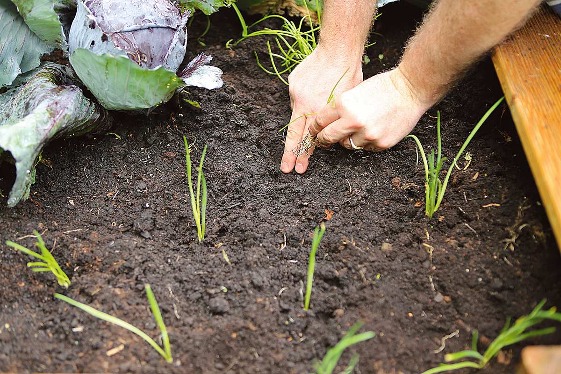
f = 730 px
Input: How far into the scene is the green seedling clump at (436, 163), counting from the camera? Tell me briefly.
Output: Roughly 97.1 centimetres from the viewpoint.
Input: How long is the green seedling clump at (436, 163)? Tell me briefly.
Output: About 18.0 centimetres, I think.
